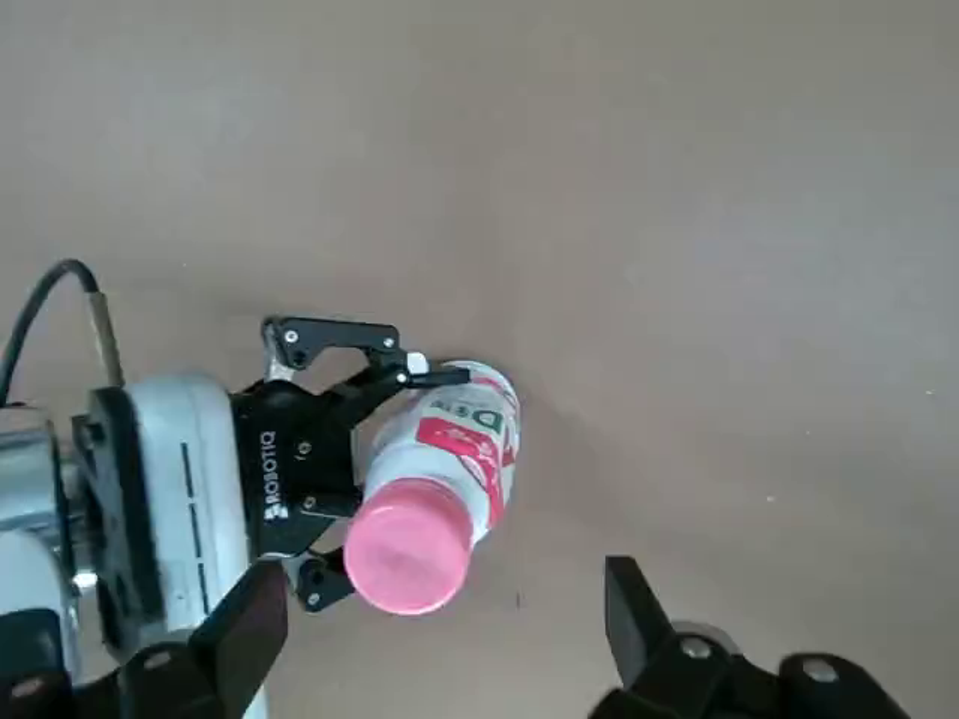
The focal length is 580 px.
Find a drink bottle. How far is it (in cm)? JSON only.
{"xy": [450, 466], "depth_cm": 20.7}
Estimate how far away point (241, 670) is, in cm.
11.5
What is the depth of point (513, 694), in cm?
40.5
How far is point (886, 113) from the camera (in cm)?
33.3
